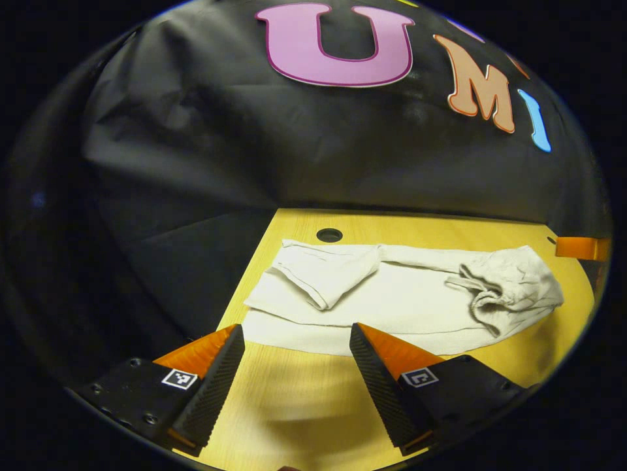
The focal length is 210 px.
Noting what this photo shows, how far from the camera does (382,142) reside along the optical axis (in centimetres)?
39.0

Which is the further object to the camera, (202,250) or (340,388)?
(202,250)

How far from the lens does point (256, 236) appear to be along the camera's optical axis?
1.850 feet

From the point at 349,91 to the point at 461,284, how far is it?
454 millimetres

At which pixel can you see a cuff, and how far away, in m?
[324, 275], 0.305 m

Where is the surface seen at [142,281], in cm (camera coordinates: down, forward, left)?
(13.5, 39.6, 44.2)

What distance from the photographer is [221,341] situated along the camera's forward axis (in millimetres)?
108

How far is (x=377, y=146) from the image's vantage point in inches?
15.69

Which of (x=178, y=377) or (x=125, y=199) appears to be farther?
(x=125, y=199)

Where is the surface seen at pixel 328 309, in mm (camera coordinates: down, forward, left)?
(112, 265, -21)

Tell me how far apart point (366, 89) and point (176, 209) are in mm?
521

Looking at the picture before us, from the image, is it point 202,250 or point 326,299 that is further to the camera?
point 202,250

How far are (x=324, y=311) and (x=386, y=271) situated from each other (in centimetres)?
13.6

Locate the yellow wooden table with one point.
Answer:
(298, 405)

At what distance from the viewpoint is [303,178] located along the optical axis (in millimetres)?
467

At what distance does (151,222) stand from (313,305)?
0.430 m

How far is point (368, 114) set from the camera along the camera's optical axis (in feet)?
1.143

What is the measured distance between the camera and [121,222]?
33.1 cm

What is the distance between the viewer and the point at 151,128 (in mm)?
303
